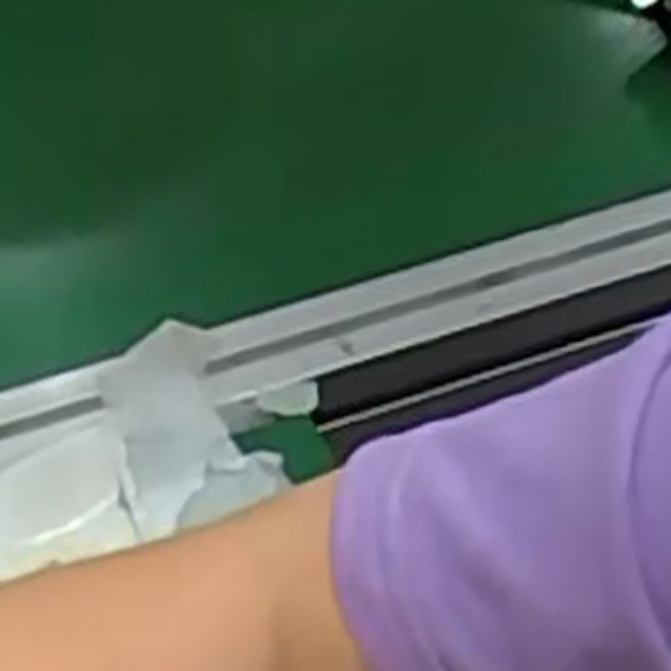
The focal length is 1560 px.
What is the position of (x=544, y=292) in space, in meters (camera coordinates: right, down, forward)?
(0.070, -0.014, 0.521)

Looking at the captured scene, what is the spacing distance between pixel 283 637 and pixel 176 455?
16.1cm

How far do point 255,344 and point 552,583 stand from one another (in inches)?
9.57

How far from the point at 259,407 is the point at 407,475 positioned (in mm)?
182

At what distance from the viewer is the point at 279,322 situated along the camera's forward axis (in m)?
0.521

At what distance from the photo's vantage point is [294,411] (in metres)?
0.495

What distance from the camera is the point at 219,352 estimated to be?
1.644ft

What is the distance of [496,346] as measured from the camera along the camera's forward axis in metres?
0.523

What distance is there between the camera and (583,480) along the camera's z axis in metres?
0.290

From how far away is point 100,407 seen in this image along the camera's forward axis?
484mm

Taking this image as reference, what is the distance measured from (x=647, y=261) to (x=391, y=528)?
0.246m

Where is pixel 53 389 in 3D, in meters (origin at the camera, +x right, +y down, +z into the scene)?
(-0.091, 0.017, 0.502)

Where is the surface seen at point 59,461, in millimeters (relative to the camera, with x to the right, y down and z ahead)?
(-82, 37, 459)

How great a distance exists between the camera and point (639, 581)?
275 mm

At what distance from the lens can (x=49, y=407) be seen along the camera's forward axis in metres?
0.499

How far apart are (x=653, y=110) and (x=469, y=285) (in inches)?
6.46

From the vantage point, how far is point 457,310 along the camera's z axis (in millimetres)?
516
